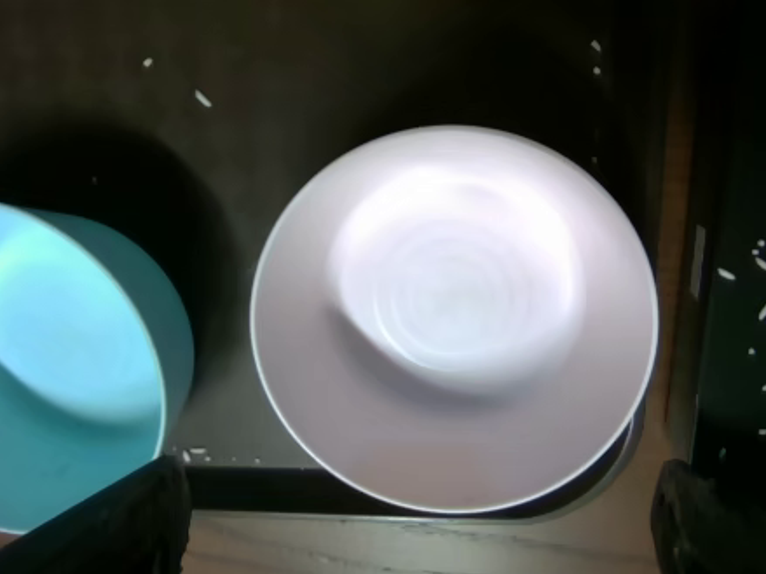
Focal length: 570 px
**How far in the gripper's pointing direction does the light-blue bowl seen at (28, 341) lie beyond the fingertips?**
130 millimeters

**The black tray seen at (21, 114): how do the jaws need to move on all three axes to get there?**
146 millimeters left; 48 millimeters up; 145 millimeters forward

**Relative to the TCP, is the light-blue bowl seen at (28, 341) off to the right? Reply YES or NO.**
NO

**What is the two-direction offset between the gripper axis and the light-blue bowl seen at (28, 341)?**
159 millimeters left; 40 millimeters down

